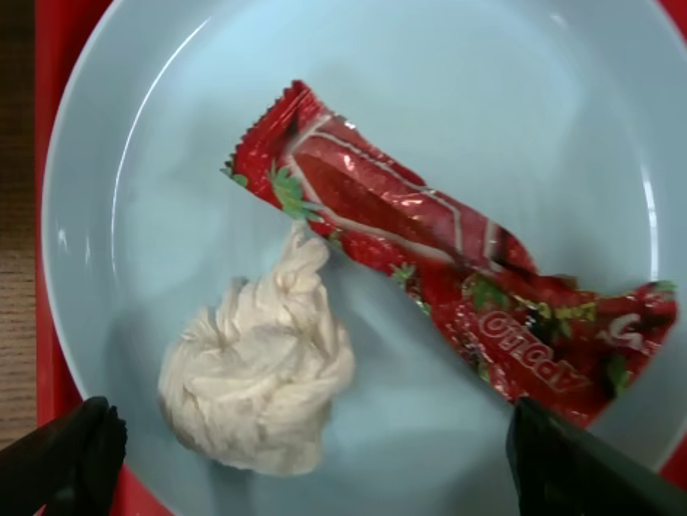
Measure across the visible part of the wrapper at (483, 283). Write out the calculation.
Physical span ≈ 12.3 cm
Edge pixels: (236, 148), (641, 370)
Span in the image = √((641 − 236)² + (370 − 148)²) = 462 px
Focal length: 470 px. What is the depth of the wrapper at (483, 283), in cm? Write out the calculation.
Depth = focal length × physical span ÷ span in the image = 470 × 12.3 ÷ 462 = 12.5 cm
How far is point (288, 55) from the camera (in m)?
0.129
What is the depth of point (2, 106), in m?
0.125
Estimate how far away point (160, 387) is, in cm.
11.9
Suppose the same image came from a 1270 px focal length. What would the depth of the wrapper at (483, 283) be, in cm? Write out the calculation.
Depth = focal length × physical span ÷ span in the image = 1270 × 12.3 ÷ 462 = 33.8 cm
